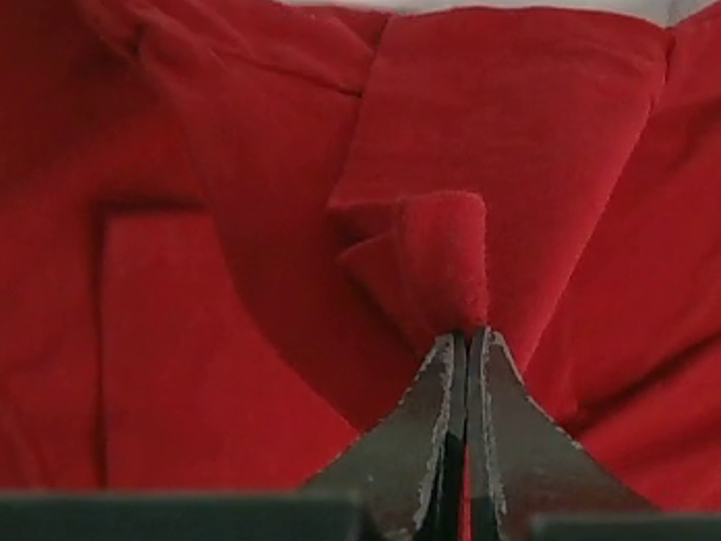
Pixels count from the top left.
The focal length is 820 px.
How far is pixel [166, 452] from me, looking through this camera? Around 28.1 cm.
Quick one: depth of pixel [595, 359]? 37.3 cm.
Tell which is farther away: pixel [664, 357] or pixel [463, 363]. Pixel [664, 357], it's more distant.
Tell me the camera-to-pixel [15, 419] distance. About 25.8 cm.
